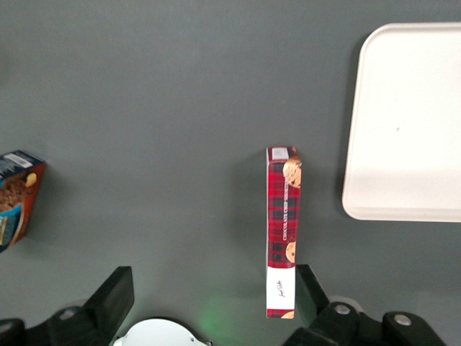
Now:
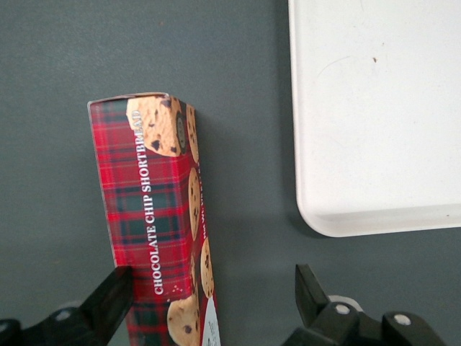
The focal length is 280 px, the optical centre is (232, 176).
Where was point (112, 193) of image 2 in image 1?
[271, 199]
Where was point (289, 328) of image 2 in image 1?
[326, 262]
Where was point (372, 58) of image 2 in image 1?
[396, 128]
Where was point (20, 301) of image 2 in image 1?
[192, 232]
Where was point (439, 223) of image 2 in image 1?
[419, 218]
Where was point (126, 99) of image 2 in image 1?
[283, 163]
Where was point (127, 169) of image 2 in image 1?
[279, 191]
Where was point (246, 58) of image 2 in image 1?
[326, 122]
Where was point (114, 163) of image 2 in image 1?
[274, 188]
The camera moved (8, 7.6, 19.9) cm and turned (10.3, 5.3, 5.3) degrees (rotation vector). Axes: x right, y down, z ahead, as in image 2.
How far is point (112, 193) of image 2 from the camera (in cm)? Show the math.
In image 1: (271, 199)
Lens distortion: small
Without the rotation = (271, 199) rotated by (-10.3, -5.3, -5.3) degrees = (250, 248)
Parallax in x = 250 - 112 = 138 px
Pixels from centre = 250 - 232 = 18 px
Depth = (focal length × move right - pixels from centre × move ahead) / parallax = (280 × 8 - 18 × 19.9) / 138 = (2240 - 358.2) / 138 = 1881.8 / 138 = 13.6 cm
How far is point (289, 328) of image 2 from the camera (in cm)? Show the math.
In image 1: (326, 262)
Lens distortion: small
Without the rotation = (326, 262) rotated by (-10.3, -5.3, -5.3) degrees = (314, 309)
Parallax in x = 314 - 289 = 25 px
Pixels from centre = 314 - 232 = 82 px
Depth = (focal length × move right - pixels from centre × move ahead) / parallax = (280 × 8 - 82 × 19.9) / 25 = (2240 - 1631.8) / 25 = 608.2 / 25 = 24.3 cm
